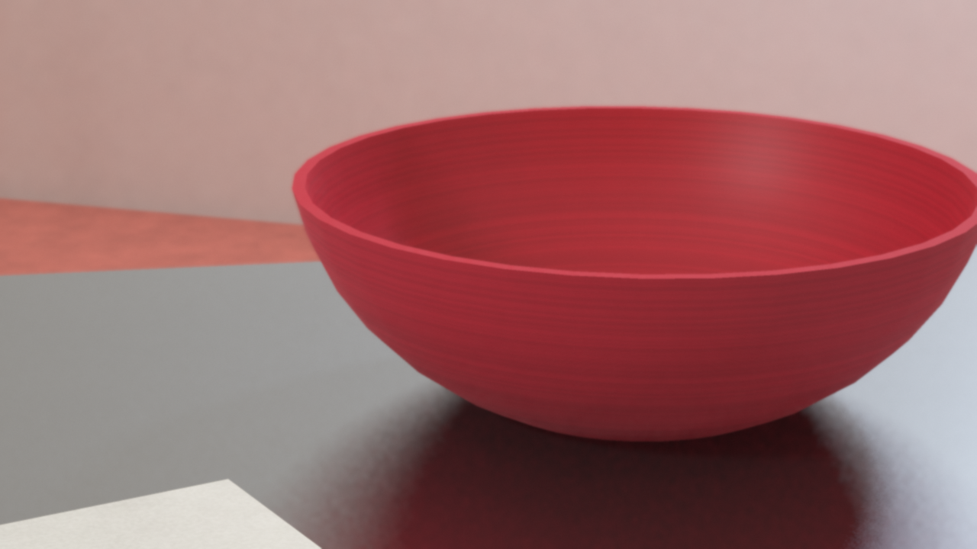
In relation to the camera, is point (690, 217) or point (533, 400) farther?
point (690, 217)

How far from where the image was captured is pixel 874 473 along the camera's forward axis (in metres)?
0.52

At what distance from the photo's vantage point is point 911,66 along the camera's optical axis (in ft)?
10.89

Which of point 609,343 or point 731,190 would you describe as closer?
point 609,343

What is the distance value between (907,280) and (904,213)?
0.281 feet

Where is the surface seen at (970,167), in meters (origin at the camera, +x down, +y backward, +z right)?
(-0.150, -3.333, 0.675)

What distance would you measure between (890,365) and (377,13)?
2988 millimetres

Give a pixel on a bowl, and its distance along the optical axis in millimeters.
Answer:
(639,223), 623 millimeters

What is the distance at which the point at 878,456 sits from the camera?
20.70 inches

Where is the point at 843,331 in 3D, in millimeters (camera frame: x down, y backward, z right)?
(12, -497, 74)

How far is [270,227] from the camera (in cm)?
364.8

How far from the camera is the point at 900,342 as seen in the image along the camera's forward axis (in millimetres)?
523

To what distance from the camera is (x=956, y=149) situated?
333.3cm

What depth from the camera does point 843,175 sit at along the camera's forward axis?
1.981 ft

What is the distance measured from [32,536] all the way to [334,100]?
324.4cm

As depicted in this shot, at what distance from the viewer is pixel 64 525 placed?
0.37 meters

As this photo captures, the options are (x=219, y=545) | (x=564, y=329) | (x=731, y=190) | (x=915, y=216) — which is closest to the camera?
(x=219, y=545)

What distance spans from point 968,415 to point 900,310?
5.7 cm
